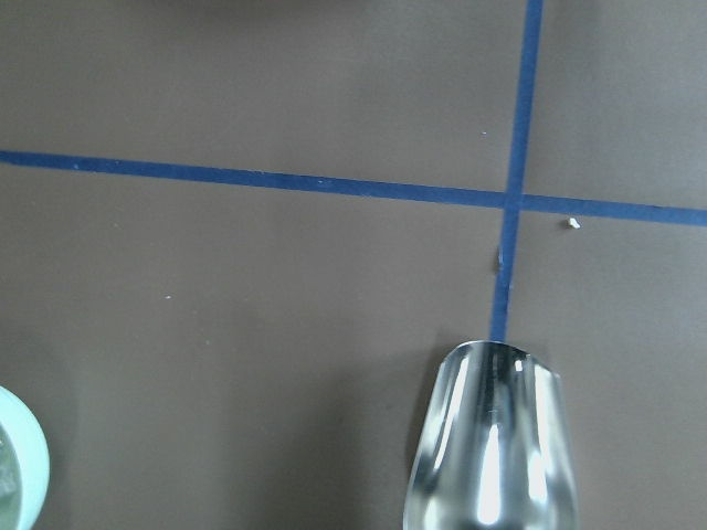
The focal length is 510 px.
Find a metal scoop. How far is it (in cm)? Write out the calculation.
Location: (492, 468)
Edge pixels: (421, 435), (566, 435)
Size in the image = 566 − 421 = 145 px
Actual size ≈ 8.8 cm
Depth = focal length × actual size / size in the image = 510 × 8.8 / 145 = 31.0 cm
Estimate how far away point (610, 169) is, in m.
0.321
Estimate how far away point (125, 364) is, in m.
0.341
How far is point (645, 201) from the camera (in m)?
0.320
